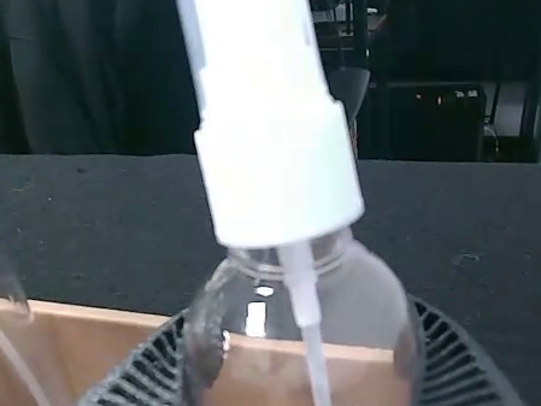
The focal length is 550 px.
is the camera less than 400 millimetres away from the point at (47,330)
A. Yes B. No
A
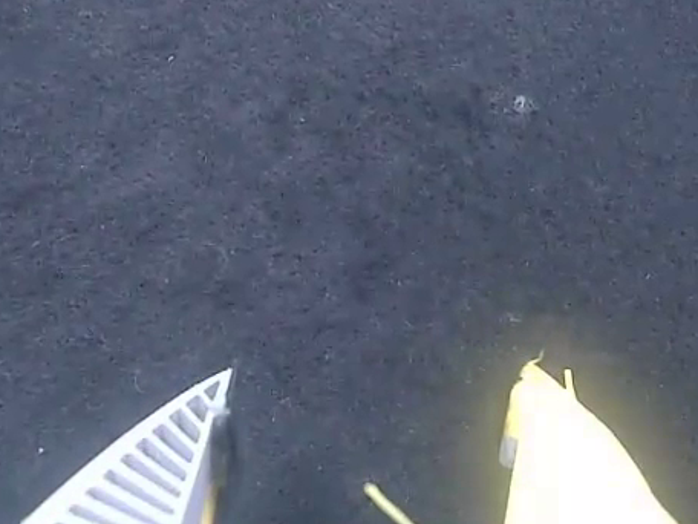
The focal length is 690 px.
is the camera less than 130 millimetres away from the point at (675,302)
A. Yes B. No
B
